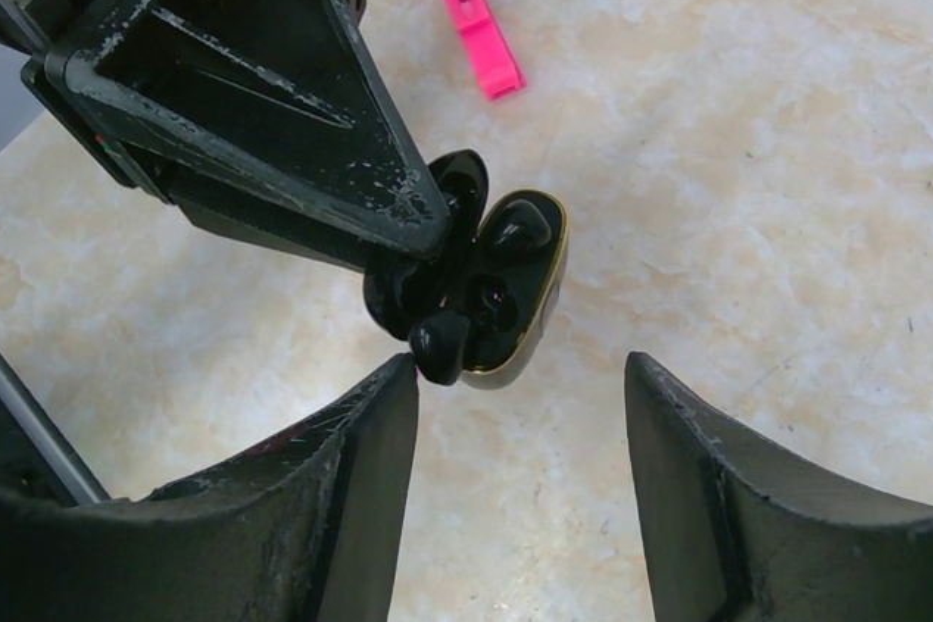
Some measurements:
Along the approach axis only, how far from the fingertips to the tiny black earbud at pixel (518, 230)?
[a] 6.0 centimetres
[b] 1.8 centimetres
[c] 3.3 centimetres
c
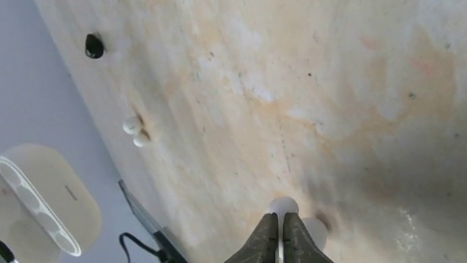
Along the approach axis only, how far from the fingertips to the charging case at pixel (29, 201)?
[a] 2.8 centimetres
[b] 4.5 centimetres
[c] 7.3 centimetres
b
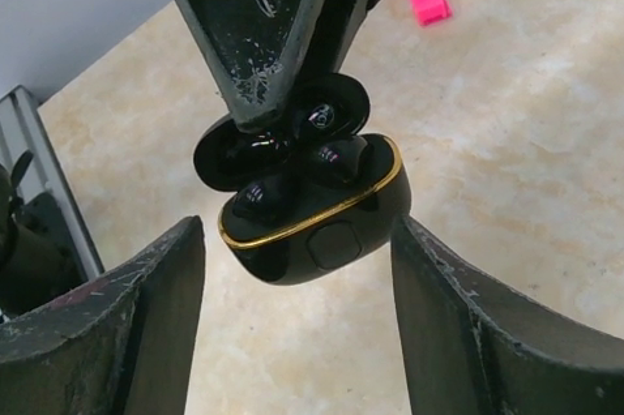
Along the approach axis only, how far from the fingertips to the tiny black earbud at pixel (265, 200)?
0.6 centimetres
